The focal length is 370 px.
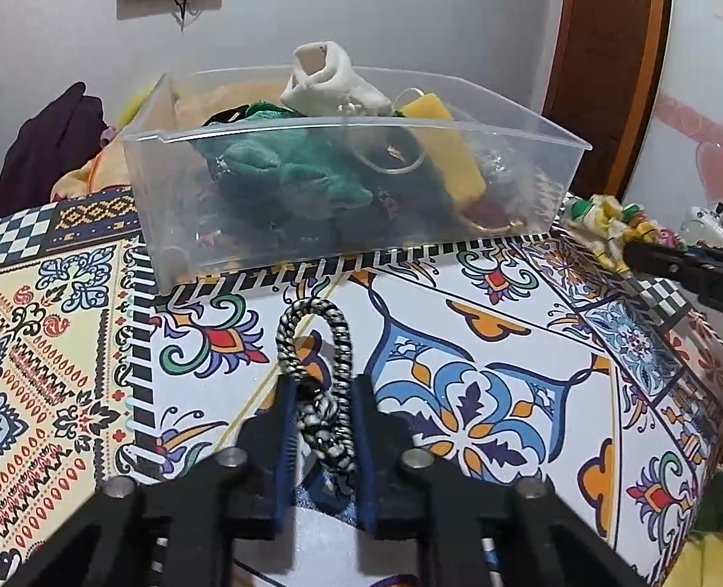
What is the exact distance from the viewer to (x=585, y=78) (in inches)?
62.28

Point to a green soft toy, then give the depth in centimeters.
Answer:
(290, 171), 14.3 centimeters

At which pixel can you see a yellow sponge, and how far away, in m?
(447, 156), 0.166 m

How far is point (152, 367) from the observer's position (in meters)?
0.128

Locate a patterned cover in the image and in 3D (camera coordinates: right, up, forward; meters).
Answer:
(21,373), at (-0.146, -0.036, 0.109)

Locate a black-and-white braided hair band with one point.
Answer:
[316, 348]

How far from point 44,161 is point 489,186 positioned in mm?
790

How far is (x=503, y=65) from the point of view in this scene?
68.89 inches

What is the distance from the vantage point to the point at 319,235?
174 millimetres

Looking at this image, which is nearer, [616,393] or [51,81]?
[616,393]

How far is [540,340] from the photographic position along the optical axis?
16.5cm

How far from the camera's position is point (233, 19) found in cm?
111.0

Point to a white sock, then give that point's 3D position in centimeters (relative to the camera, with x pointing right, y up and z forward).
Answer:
(329, 80), at (-1.3, 9.8, 15.1)

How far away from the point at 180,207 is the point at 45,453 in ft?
0.366

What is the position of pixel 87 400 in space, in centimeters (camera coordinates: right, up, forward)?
(-10.3, -4.2, 11.0)

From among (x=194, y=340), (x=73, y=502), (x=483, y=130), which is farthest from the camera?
(x=483, y=130)

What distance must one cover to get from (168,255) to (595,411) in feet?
0.659

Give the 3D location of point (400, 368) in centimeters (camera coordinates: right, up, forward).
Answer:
(1.6, -2.9, 14.5)

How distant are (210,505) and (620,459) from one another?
0.503 feet

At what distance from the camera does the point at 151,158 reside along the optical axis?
0.372 ft

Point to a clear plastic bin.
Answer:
[531, 183]

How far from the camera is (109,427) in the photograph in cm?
10.5
